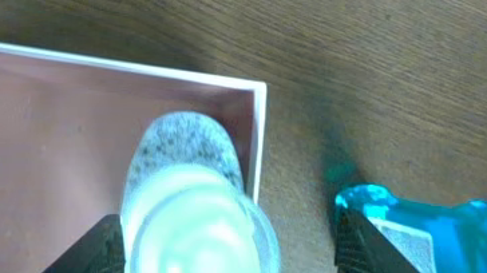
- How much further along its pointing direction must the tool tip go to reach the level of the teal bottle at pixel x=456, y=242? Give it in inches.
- The teal bottle at pixel x=456, y=242: 2.2 in.
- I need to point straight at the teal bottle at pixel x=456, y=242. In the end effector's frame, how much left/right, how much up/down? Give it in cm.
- You'd move 9.5 cm right and 5.7 cm down.
